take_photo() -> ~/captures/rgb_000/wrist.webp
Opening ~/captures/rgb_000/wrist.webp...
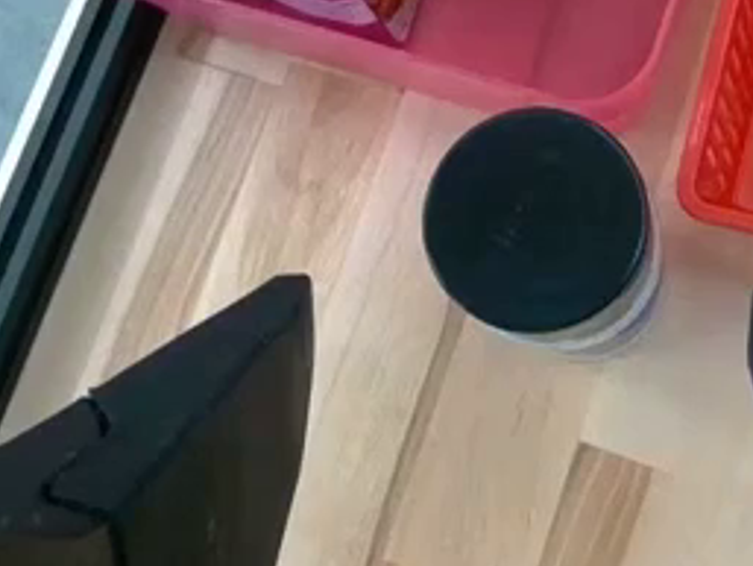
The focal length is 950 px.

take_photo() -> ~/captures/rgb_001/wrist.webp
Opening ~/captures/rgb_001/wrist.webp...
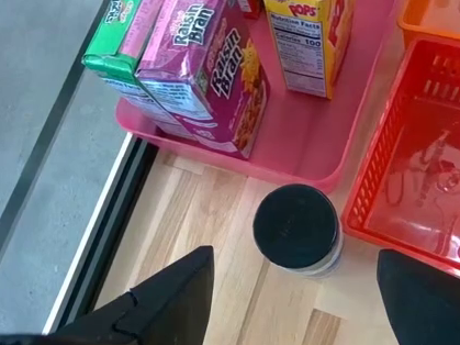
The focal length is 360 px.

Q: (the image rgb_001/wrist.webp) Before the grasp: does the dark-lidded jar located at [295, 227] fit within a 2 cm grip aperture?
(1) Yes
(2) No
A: (2)
